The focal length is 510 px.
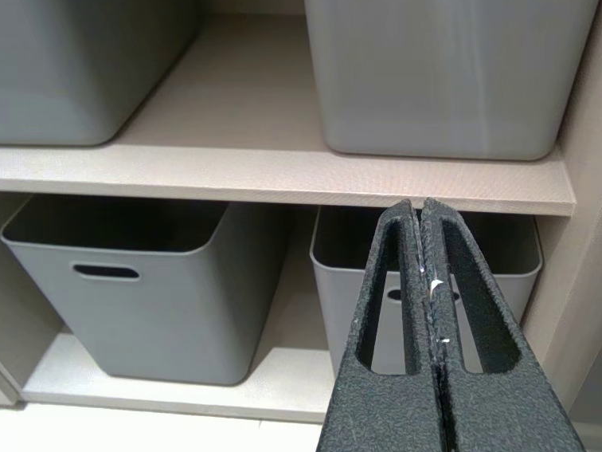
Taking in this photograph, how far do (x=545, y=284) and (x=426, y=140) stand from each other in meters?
0.213

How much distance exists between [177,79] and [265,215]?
24.6cm

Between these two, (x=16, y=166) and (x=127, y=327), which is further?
(x=127, y=327)

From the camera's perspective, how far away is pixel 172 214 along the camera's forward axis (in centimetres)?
92.0

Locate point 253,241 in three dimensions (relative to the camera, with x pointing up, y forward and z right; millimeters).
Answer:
(-24, 766, -66)

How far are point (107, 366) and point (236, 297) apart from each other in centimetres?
25.3

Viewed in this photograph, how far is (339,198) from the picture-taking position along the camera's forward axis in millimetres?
490

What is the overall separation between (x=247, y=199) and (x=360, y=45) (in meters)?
0.181

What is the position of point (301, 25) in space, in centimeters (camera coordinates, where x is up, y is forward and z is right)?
(29.6, 76.6, 0.3)

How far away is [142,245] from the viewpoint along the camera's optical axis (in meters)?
0.840

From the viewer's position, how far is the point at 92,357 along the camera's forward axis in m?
0.807

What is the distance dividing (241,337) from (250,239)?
0.471 feet

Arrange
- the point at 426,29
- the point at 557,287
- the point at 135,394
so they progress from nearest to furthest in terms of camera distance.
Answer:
the point at 426,29 → the point at 557,287 → the point at 135,394

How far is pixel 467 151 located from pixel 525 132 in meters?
0.057

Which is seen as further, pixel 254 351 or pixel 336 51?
pixel 254 351

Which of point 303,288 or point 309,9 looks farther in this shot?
point 303,288

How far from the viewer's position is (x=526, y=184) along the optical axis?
1.549ft

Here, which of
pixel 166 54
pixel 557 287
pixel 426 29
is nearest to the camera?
pixel 426 29

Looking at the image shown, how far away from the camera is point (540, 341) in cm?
54.6

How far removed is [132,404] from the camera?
32.74 inches

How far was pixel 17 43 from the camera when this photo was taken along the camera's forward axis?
0.488 m

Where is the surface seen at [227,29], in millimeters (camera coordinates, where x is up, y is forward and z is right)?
(284, 768, -103)

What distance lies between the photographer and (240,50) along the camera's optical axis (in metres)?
0.721
